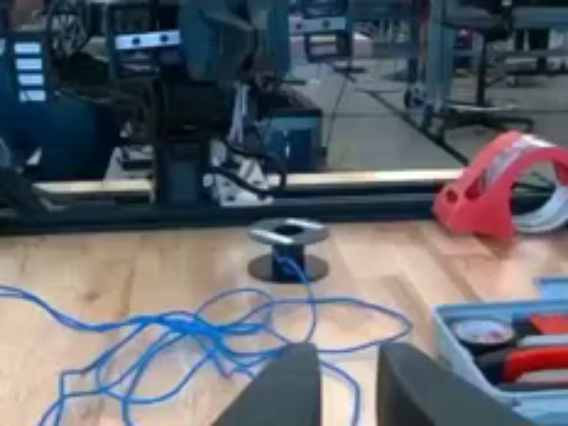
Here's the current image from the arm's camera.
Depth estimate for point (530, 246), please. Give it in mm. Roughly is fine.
713 mm
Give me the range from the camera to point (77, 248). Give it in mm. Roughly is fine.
711 mm
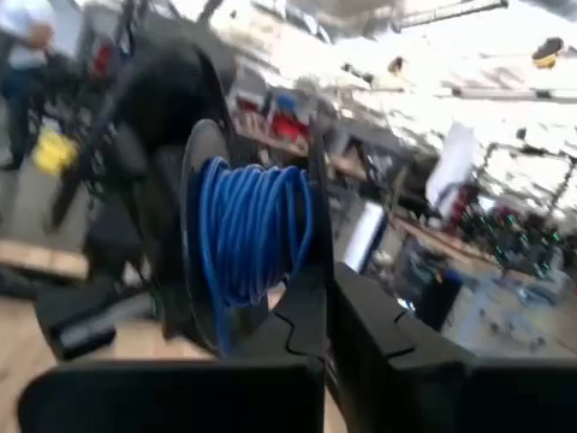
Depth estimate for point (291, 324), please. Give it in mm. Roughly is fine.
68 mm
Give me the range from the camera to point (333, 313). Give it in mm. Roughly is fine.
85 mm
